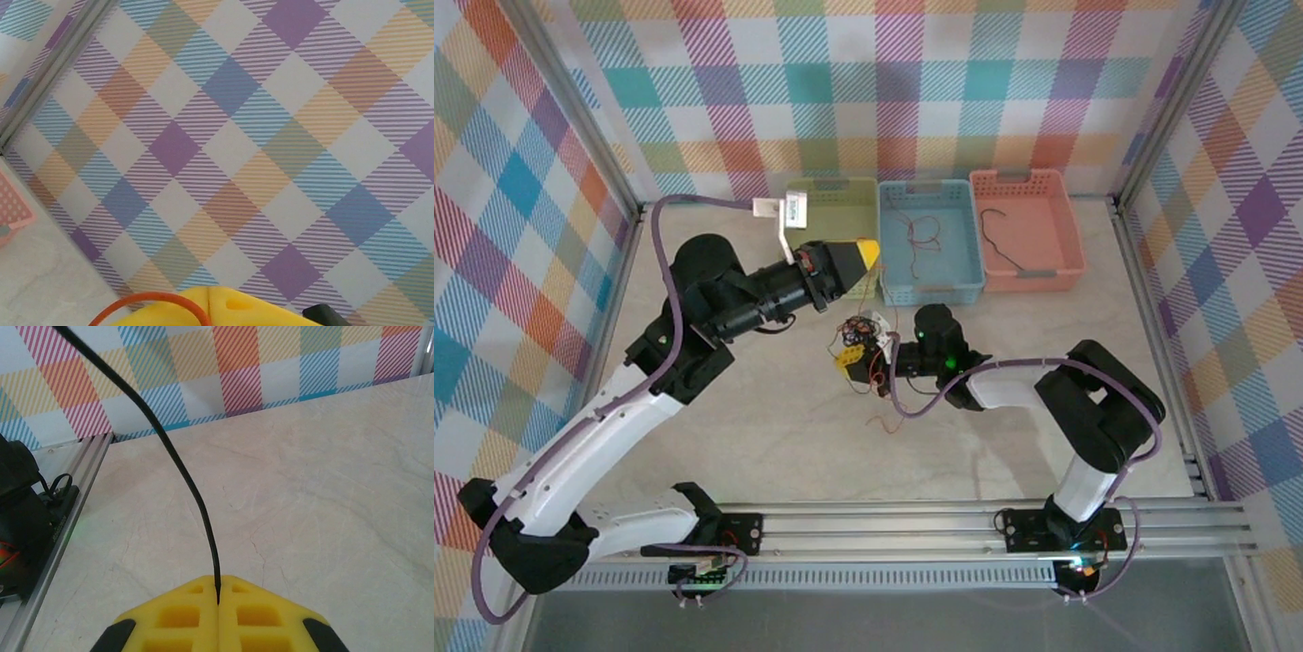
Prompt: From the camera, how far is the spot at pixel (9, 174)?
Response: 77.7 centimeters

Prompt: From the camera, how far is the spot at pixel (378, 207)?
Response: 66.1 centimeters

Prompt: From the camera, how far is the spot at pixel (426, 264)?
Response: 64.6 centimeters

Prompt: From the camera, how far is the spot at pixel (97, 38)?
Response: 79.1 centimeters

